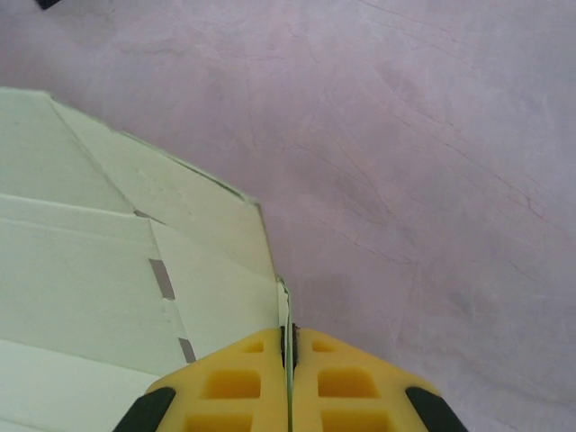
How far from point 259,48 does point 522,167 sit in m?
0.158

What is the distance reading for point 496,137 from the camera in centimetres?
18.3

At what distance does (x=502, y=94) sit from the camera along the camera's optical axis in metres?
0.187

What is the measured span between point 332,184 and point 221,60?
10.1cm

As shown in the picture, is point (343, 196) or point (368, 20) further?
point (368, 20)

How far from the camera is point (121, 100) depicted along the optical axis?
0.210 meters

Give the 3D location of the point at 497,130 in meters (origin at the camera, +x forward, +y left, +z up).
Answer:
(0.184, -0.112, 0.046)

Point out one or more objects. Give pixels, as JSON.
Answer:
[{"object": "paper box", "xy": [108, 288]}]

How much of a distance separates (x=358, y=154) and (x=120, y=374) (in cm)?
16.7

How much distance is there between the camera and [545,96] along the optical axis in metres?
0.185

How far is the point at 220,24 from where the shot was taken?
0.705 feet

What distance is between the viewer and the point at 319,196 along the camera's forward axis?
0.186 meters

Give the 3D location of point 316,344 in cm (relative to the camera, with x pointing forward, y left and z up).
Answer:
(8.1, -0.7, -2.9)

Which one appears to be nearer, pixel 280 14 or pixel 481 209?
pixel 481 209

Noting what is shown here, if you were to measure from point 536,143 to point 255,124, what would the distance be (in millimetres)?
148

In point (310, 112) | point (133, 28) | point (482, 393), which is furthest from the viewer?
point (133, 28)

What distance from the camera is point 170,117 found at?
205mm

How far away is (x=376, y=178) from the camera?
0.185m
